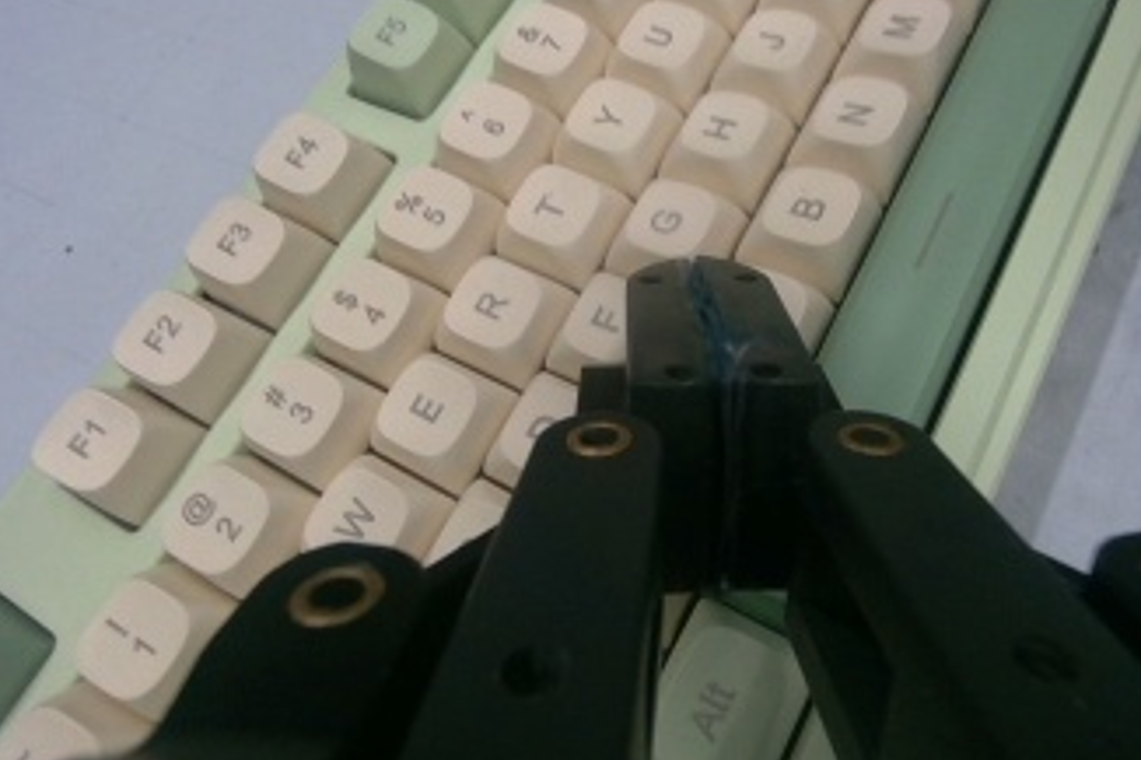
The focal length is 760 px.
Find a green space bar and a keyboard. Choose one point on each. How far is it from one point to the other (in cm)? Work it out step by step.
Green space bar: pixel (922, 281), depth ≈ 10.6 cm
Keyboard: pixel (848, 120), depth ≈ 11.8 cm
Offset across the image ≈ 2.8 cm
Depth offset = 11.8 − 10.6 = 1.2 cm
Straight-line distance = √(offset across the image² + depth offset²) = √(2.8² + 1.2²) = 3.0 cm
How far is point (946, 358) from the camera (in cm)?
10.5
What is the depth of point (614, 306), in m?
0.114
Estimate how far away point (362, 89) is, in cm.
14.4
